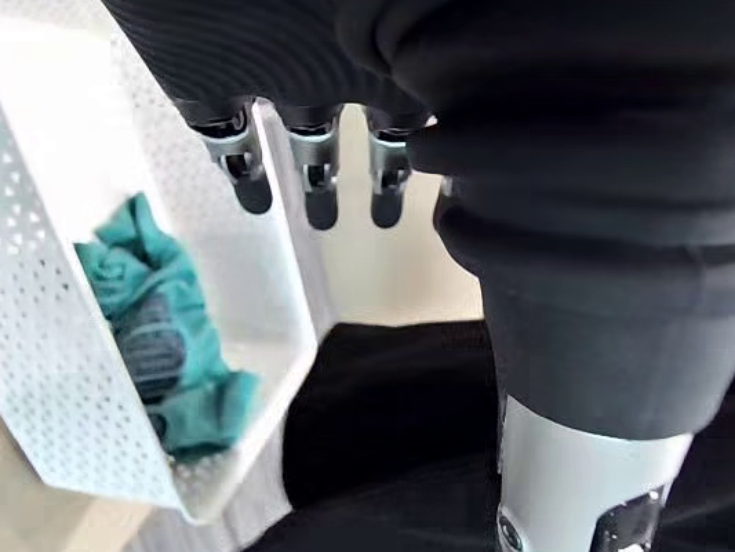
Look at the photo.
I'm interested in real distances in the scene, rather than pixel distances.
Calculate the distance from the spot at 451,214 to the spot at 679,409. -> 49 millimetres
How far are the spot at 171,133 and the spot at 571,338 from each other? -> 441 millimetres
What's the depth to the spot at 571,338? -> 66 millimetres
